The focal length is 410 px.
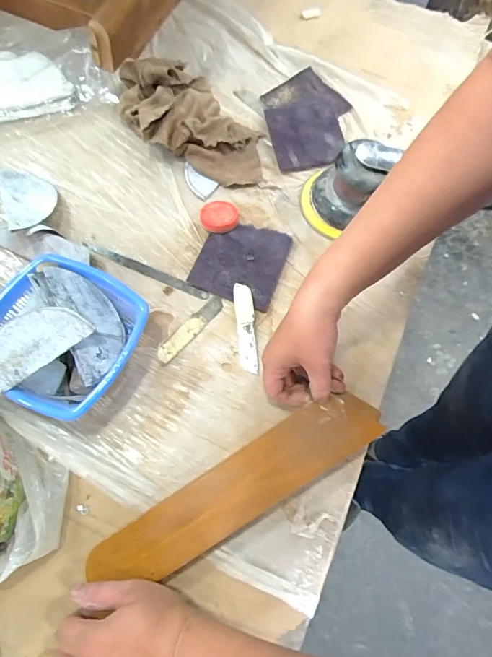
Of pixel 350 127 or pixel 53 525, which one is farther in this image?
pixel 350 127

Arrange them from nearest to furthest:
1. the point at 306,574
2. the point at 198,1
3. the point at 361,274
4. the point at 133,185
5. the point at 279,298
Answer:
the point at 361,274 → the point at 306,574 → the point at 279,298 → the point at 133,185 → the point at 198,1

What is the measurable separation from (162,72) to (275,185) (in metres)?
0.200

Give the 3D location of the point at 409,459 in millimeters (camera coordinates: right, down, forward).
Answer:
(376, 302, 937)

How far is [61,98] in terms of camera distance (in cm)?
55.3

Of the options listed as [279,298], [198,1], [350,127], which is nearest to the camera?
[279,298]

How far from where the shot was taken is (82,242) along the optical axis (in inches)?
19.67

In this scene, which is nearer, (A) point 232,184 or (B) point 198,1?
(A) point 232,184

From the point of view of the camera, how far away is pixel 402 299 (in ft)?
1.621

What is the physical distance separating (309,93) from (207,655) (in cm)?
66.3

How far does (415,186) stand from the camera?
32.3cm

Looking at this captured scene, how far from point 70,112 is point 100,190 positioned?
0.431ft

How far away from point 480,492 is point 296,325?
33.5 cm

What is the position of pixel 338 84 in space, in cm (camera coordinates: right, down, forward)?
(14.0, -36.8, 61.5)

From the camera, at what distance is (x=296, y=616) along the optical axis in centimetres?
37.6

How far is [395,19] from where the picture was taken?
2.230ft

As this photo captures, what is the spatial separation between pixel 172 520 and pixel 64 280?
0.848 feet

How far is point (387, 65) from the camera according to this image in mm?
638

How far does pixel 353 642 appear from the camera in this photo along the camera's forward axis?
0.949 m

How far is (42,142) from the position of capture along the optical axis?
0.548 metres

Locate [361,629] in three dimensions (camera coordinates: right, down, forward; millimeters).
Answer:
(273, 711, 960)

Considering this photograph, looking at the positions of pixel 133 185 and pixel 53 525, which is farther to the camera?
pixel 133 185
